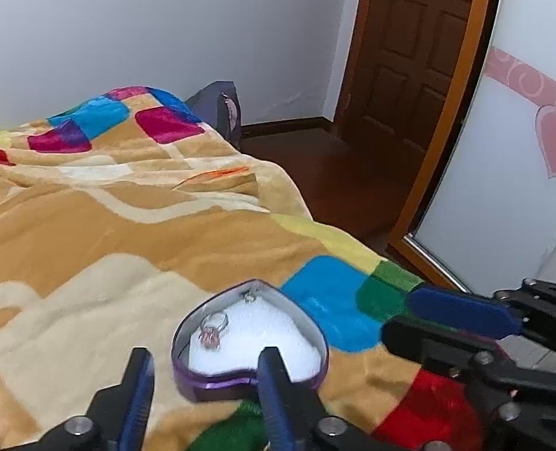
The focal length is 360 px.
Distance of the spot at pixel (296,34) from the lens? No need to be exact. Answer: 1.74 m
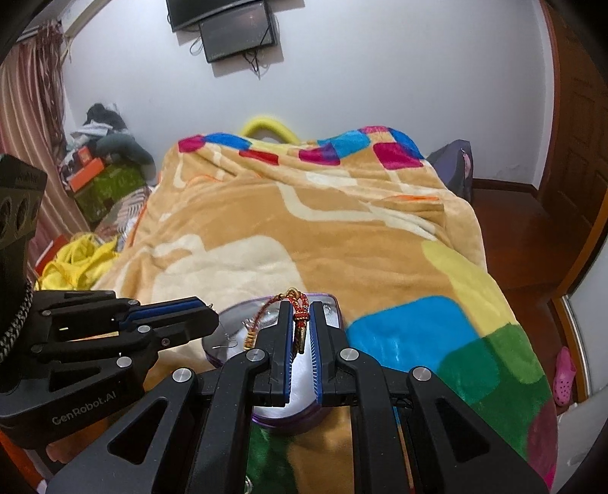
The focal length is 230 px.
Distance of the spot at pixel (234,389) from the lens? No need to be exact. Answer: 0.06 m
